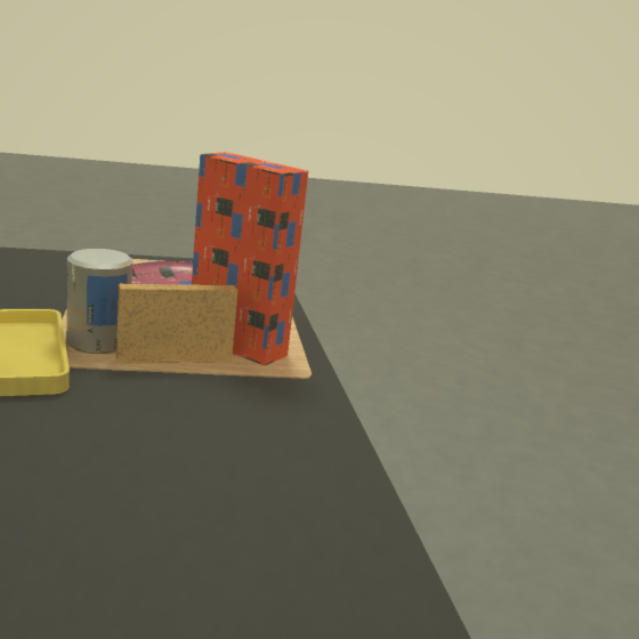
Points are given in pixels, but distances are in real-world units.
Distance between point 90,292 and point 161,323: 8.7 cm
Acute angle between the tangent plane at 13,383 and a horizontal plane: 89°
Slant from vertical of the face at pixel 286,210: 0°
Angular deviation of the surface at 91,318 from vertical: 0°
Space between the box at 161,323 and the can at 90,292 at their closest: 1.1 cm
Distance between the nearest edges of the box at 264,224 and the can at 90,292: 7.7 cm
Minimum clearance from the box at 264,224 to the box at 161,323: 0.9 cm
